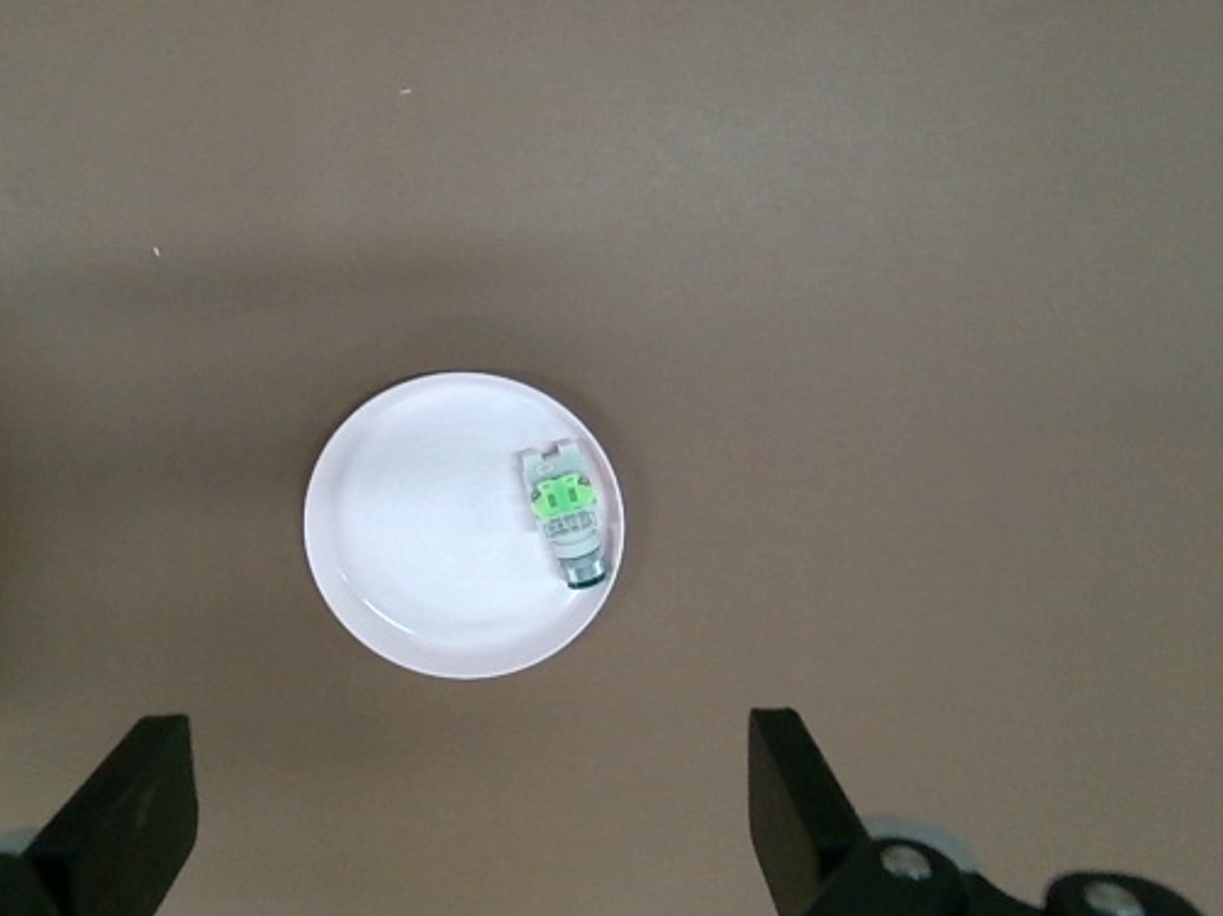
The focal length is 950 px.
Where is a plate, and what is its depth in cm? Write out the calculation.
Pixel: (434, 563)
Endpoints: (305, 526), (622, 526)
Span in the image = 622 - 305 = 317 px
Real span ≈ 18.3 cm
Depth = focal length * real span / span in the image = 950 * 18.3 / 317 = 54.8 cm
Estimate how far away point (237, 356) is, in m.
0.54
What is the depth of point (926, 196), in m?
0.53
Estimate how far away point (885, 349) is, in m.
0.54
